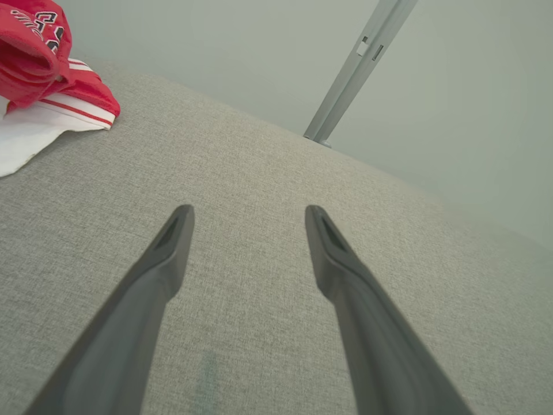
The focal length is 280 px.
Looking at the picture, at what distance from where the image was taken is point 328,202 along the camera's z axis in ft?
1.034

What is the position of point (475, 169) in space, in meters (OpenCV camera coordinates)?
(0.552, -0.108, 0.830)

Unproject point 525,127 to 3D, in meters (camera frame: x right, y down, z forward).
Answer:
(0.631, -0.203, 0.752)

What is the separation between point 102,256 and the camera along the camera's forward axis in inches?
6.66

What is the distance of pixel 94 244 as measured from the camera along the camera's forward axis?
171 mm

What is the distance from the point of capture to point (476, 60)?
2.143 ft

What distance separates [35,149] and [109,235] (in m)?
0.094

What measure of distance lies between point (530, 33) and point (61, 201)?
0.898m

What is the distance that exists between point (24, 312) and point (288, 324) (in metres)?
0.159

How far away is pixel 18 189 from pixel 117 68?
256 mm

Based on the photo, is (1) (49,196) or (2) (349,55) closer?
(1) (49,196)

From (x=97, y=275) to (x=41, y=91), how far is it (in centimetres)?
14.7

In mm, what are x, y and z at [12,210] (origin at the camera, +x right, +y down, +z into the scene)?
(-172, 3, 161)

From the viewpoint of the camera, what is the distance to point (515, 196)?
883 mm

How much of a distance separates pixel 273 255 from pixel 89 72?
254mm

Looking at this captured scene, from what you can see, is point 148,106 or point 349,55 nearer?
point 148,106

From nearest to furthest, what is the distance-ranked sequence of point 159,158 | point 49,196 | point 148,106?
point 49,196
point 159,158
point 148,106

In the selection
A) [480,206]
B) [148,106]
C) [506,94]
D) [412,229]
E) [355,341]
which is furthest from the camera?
[480,206]

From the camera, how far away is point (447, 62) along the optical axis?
2.152ft

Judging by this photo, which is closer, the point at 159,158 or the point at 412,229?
the point at 159,158

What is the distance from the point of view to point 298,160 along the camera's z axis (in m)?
0.363

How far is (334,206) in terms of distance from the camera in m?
0.316

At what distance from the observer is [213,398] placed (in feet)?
0.498
